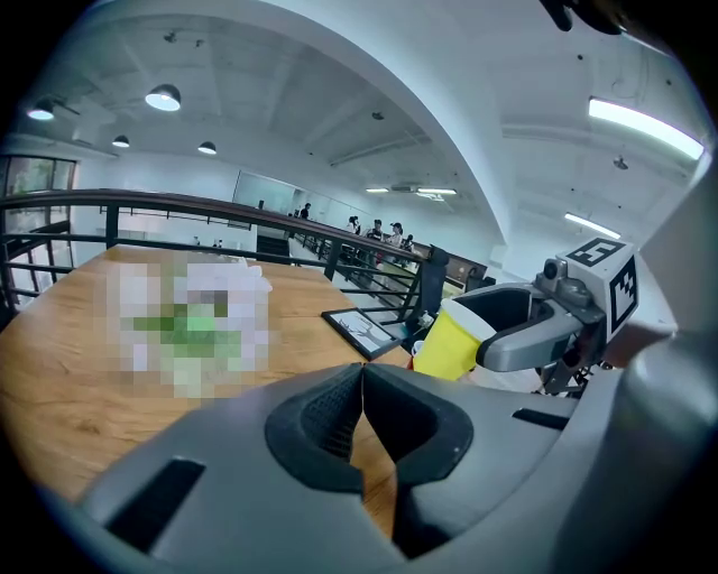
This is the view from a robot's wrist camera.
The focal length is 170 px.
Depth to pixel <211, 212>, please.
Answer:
The camera's distance to pixel <211, 212> comes out to 0.59 metres.
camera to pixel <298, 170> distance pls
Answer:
The range from the camera to pixel <298, 170> is 4.77 metres.
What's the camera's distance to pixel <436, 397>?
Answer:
Looking through the camera, pixel <436, 397> is about 0.06 metres away.
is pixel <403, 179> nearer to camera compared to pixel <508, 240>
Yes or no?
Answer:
no
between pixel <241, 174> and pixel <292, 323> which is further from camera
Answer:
Measured from the camera, the farther of pixel <241, 174> and pixel <292, 323> is pixel <241, 174>.
